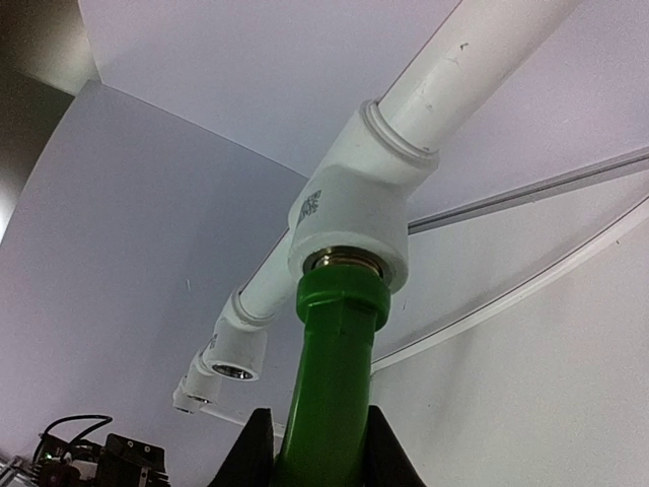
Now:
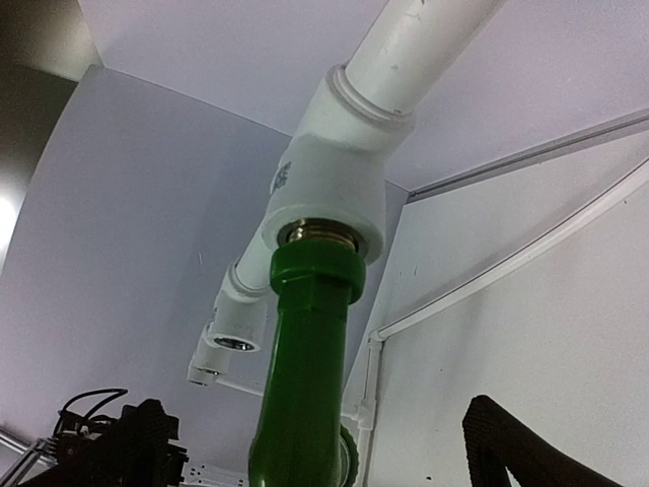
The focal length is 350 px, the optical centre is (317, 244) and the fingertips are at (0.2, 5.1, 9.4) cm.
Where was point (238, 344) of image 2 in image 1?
[236, 372]
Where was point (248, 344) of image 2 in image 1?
[247, 372]
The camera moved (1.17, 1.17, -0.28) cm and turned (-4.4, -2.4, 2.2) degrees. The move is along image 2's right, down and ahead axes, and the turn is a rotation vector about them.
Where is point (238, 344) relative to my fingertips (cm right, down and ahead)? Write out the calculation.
Match in image 1: (236, 372)
Lens distortion: too large to triangulate
Depth ~ 23.4 cm
Right of the camera ~ -5.5 cm
Down from the camera ~ 7.0 cm
Offset = (right, down, depth) - fingertips = (-5.5, 7.0, 23.4) - (0.2, 5.1, 9.4) = (-5.7, 1.9, 14.0) cm
Between the fingers? no
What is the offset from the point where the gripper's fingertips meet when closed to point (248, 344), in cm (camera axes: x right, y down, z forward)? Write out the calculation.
Match in image 1: (247, 372)
Lens distortion: too large to triangulate
Depth ~ 23.4 cm
Right of the camera ~ -4.8 cm
Down from the camera ~ 7.0 cm
Offset = (right, down, depth) - fingertips = (-4.8, 7.0, 23.4) - (0.2, 5.1, 9.4) = (-5.0, 1.9, 14.0) cm
Between the fingers? no
